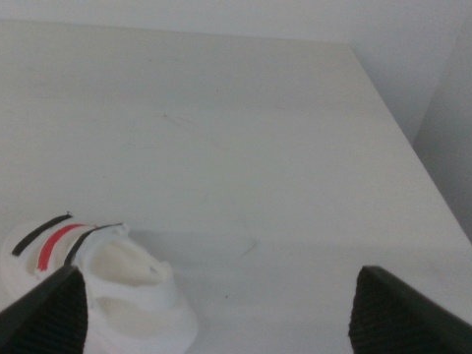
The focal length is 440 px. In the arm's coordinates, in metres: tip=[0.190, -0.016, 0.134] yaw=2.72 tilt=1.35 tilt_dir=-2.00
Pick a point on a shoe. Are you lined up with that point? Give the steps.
Shoe: at (95, 275)
Where the gripper would land if lowered straight down: below the picture
Offset right in the picture ≈ -0.059 m
Offset up in the picture ≈ 0.088 m
Picture right, in the arm's axes = (cos(yaw), sin(yaw)) = (cos(2.72), sin(2.72)) = (-0.912, 0.409)
Picture up, in the arm's axes = (-sin(yaw), cos(yaw)) = (-0.409, -0.912)
Move = offset right * picture right + offset up * picture up = -0.059 * (-0.912, 0.409) + 0.088 * (-0.409, -0.912) = (0.018, -0.104) m
Goal = tip + move = (0.190, -0.016) + (0.018, -0.104) = (0.208, -0.120) m
Length of the move = sqrt(0.018^2 + (-0.104)^2) = 0.106 m
Lined up (within 0.02 m)? 0.106 >= 0.02, so no
